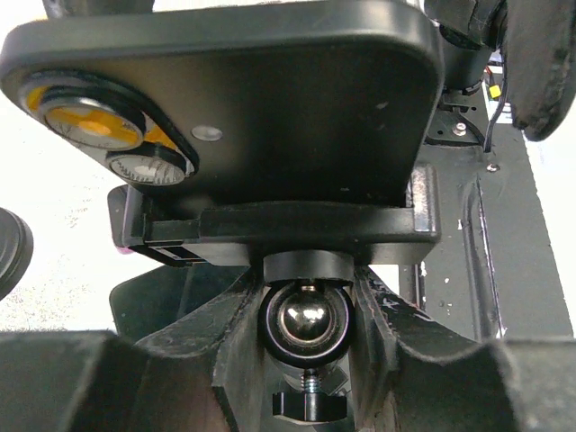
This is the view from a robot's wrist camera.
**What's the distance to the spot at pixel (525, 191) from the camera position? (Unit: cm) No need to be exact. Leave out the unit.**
36

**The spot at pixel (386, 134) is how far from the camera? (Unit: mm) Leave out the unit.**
69

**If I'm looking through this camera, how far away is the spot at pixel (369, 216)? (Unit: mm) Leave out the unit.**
94

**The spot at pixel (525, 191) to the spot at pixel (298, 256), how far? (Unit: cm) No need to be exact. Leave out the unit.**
35

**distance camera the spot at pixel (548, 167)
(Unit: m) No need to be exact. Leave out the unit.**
0.38

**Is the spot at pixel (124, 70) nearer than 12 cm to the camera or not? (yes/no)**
Yes.

